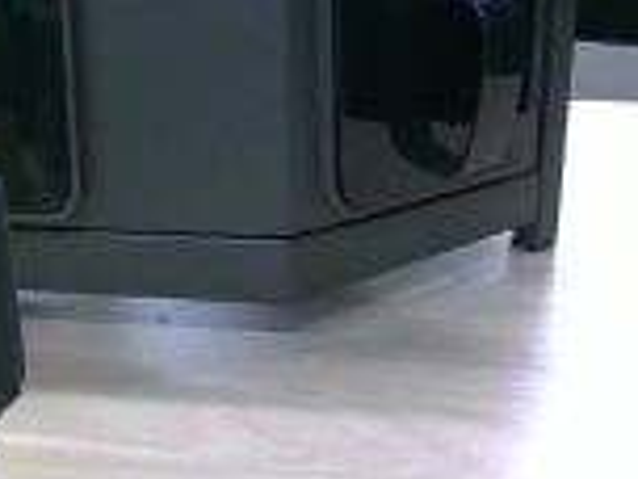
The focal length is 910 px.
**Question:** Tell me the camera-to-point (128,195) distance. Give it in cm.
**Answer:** The camera is 25.8 centimetres from point (128,195).

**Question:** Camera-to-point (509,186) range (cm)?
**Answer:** Estimated at 30.6 centimetres.

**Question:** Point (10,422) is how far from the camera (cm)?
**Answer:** I'd estimate 22.4 centimetres.

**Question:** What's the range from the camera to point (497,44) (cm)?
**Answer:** Depth: 24.5 centimetres.

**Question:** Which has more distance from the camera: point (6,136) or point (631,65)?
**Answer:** Probably point (631,65).

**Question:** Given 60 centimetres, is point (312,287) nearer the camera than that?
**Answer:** yes

